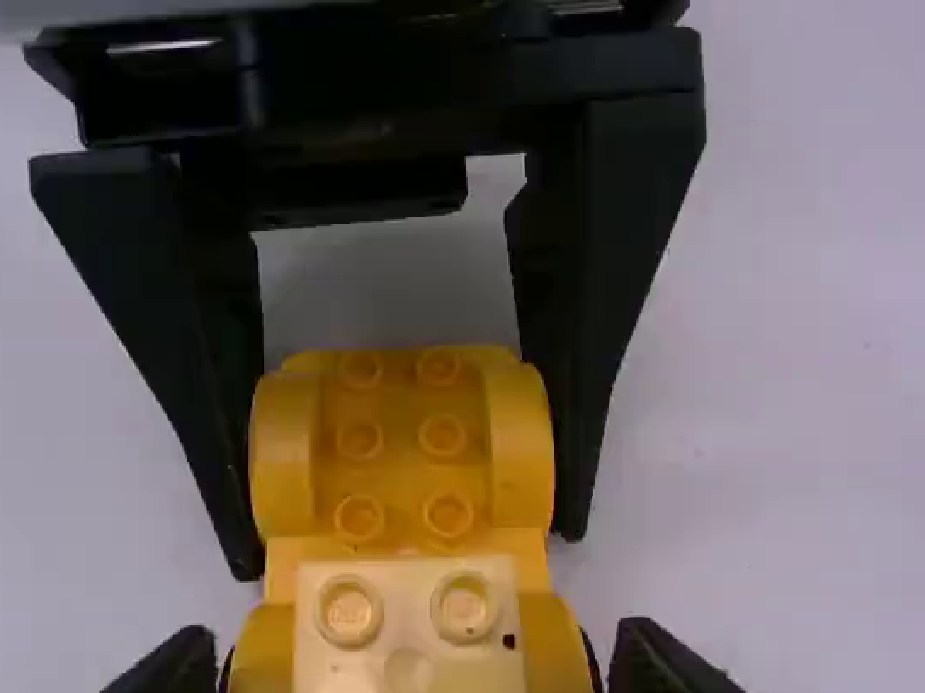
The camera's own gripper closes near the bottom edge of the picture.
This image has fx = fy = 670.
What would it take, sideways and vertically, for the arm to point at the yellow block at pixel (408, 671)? 0.1 cm to the left, 0.5 cm down
